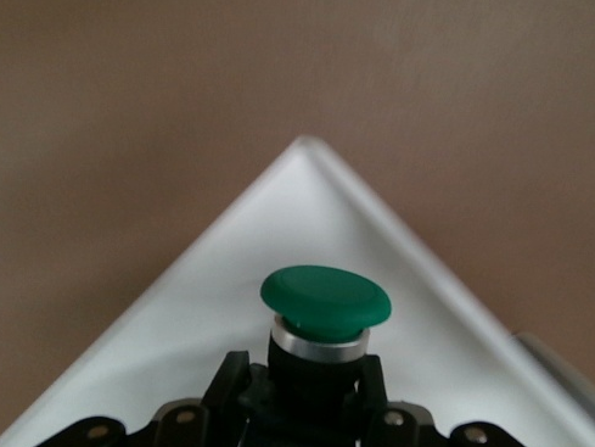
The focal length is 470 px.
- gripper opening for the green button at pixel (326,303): 3.8 centimetres.
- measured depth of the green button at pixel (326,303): 13.4 centimetres.
